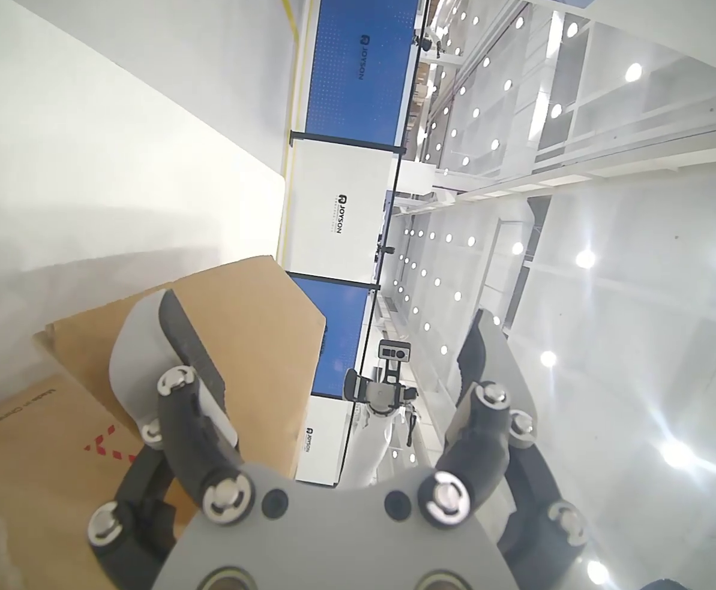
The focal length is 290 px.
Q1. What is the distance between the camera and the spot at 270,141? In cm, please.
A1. 230.4 cm

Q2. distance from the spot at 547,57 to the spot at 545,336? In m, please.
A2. 4.609 m

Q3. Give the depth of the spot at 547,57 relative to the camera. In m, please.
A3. 4.659 m

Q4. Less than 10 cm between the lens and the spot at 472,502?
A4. yep

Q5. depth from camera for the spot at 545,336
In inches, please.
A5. 192.9 in

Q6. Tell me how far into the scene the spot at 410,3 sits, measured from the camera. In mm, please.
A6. 2568 mm

